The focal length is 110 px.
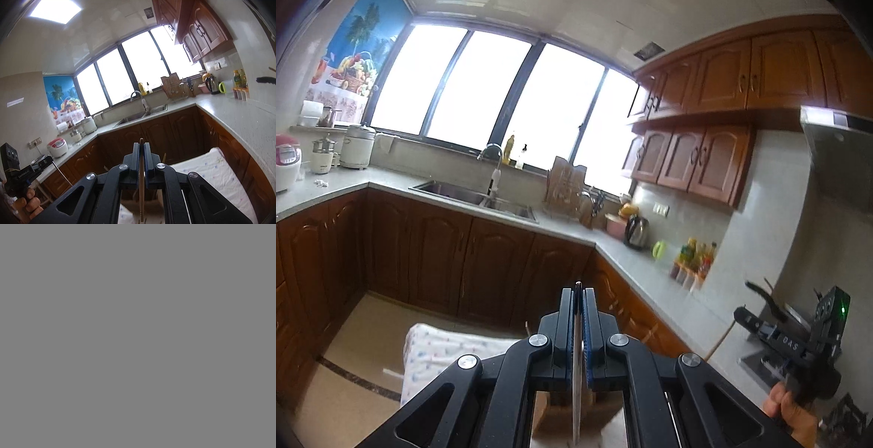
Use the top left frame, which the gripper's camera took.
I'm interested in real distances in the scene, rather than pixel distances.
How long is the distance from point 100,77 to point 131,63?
0.721 metres

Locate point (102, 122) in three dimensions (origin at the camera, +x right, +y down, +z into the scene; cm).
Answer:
(-77.9, 9.1, 207.8)

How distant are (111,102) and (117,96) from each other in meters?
0.197

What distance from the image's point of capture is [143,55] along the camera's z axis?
1.717 metres

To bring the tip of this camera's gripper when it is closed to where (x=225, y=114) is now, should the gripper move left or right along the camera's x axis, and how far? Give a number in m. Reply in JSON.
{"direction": "right", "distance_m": 0.538}

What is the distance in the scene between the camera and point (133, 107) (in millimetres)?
1871

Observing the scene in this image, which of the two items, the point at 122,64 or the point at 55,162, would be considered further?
the point at 122,64

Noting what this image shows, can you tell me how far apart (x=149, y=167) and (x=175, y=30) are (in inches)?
58.20

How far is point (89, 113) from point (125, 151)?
142.9 centimetres

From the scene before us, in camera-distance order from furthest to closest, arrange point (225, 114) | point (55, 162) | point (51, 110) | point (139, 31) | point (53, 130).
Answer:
point (139, 31), point (51, 110), point (53, 130), point (55, 162), point (225, 114)

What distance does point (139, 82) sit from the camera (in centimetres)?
172.9

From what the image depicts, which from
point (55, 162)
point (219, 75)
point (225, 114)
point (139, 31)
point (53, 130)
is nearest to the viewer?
point (225, 114)

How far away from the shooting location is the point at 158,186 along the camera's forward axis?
6.1 cm

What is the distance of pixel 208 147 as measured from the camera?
0.965m

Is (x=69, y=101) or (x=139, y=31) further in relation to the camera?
(x=69, y=101)

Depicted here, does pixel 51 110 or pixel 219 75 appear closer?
pixel 219 75

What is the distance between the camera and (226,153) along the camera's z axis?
46.8 cm

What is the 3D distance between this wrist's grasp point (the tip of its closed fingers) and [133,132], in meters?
1.238

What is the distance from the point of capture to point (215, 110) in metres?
0.648

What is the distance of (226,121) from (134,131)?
106.7 centimetres

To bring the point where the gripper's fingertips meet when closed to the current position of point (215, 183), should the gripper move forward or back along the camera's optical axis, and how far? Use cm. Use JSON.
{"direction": "forward", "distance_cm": 13.6}

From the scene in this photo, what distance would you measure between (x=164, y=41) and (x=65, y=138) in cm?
240.7

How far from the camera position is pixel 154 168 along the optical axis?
0.073 metres

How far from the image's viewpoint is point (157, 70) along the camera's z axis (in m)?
1.747

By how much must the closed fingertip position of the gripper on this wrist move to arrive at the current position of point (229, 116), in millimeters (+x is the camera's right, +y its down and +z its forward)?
(527, -43, 337)

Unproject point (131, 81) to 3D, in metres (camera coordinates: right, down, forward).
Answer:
(-0.161, -0.678, 1.895)

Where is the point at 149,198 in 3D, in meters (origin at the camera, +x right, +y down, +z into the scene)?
(0.026, 0.242, 0.253)
